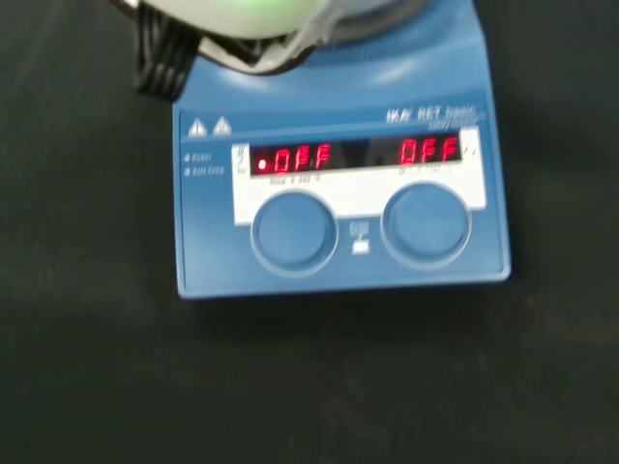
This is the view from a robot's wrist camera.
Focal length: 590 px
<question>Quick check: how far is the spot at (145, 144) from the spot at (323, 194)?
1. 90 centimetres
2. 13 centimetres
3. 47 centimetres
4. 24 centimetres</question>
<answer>2</answer>
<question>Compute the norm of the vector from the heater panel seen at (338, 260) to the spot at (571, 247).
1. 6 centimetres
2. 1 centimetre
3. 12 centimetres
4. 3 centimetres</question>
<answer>3</answer>
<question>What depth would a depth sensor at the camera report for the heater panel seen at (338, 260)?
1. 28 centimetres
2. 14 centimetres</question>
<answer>1</answer>
